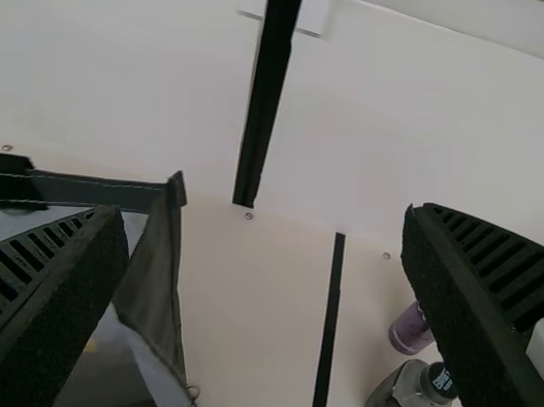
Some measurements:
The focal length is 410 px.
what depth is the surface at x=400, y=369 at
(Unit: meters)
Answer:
0.479 m
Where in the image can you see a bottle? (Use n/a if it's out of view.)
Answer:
x=408, y=405
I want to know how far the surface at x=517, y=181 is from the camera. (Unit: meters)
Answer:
0.564 m
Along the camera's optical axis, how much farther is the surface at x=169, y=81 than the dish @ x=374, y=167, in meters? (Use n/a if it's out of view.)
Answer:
n/a
